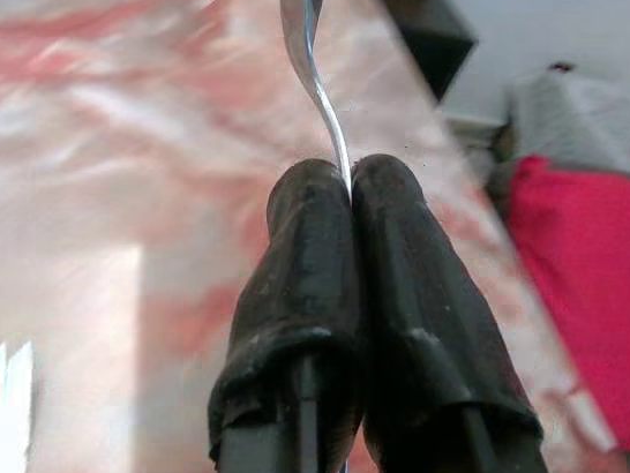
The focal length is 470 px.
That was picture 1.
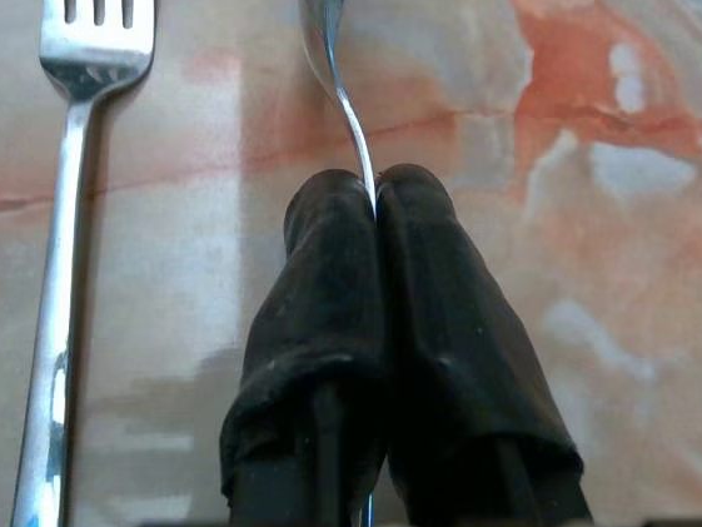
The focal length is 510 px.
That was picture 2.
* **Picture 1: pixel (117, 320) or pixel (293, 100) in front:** Pixel (117, 320)
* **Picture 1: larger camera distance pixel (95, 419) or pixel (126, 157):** Pixel (126, 157)
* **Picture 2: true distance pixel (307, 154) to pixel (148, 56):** 4.2 centimeters
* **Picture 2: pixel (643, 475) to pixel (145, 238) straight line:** 12.3 centimeters
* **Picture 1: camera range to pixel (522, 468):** 6.2 centimeters
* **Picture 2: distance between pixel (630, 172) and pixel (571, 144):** 1.9 centimeters
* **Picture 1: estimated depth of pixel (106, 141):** 23.5 centimeters
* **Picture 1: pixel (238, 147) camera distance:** 26.1 centimeters
